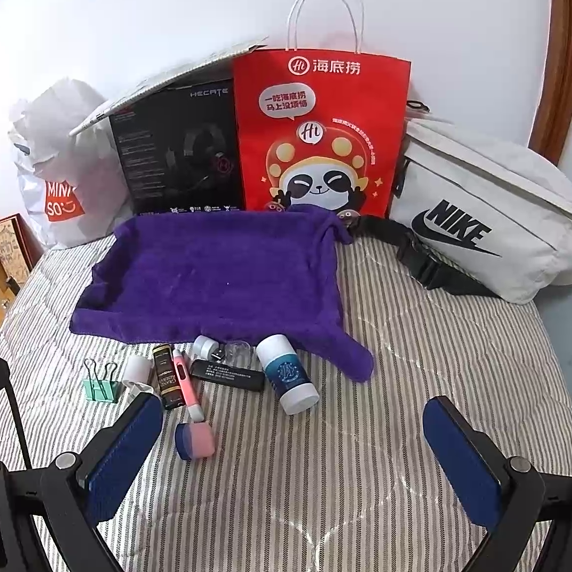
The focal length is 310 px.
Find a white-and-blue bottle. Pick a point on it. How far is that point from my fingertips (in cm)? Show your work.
Where the fingertips would meet: pixel (295, 392), depth ~ 12.9 cm
White-and-blue bottle: pixel (289, 373), depth ~ 27.7 cm
Forward = object depth - fingertip depth = 27.7 - 12.9 = 14.8 cm
Right of the fingertips ~ -0.4 cm
Down from the fingertips ~ 2.4 cm
Straight-line distance = sqrt(forward**2 + right**2 + down**2) = sqrt(14.8**2 + (-0.4)**2 + 2.4**2) = 15.0 cm
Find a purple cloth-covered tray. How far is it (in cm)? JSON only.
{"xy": [218, 274], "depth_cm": 40.3}
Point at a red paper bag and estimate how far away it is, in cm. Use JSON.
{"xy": [319, 130], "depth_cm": 36.4}
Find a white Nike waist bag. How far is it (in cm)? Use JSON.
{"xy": [496, 214], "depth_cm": 31.8}
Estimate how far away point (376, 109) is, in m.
0.33
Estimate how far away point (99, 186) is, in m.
0.40
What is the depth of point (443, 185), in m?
0.36
